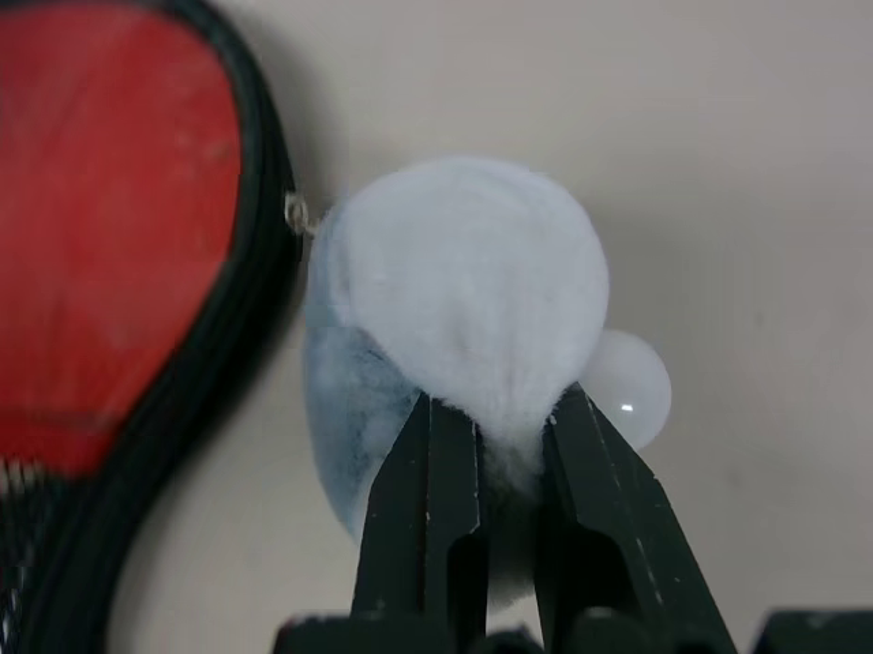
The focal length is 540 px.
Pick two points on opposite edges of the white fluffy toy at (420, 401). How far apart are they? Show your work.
Actual size ≈ 5.8 cm
Edge pixels: (315, 455), (606, 308)
Apparent size = √((606 − 315)² + (455 − 308)²) = 326 px
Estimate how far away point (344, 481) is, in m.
0.093
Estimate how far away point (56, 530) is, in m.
0.140
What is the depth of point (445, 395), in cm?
7.4
